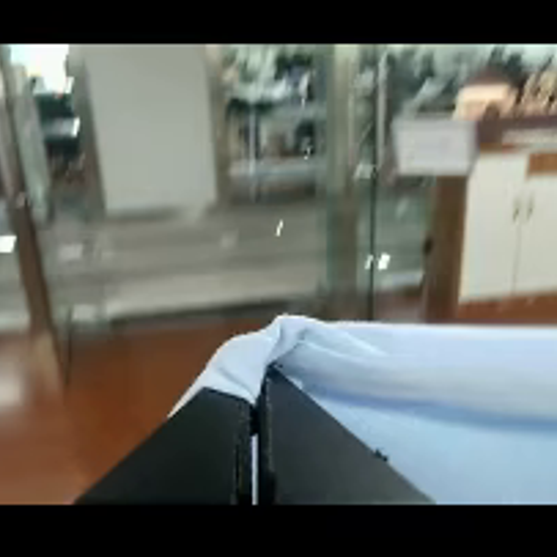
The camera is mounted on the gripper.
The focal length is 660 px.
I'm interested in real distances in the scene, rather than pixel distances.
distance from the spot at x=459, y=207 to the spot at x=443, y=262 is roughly 0.19 m
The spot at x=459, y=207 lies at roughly 2.17 m from the camera.
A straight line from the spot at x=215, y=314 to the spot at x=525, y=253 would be 1.12 m long.
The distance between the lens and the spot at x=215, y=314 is 2.40 m.
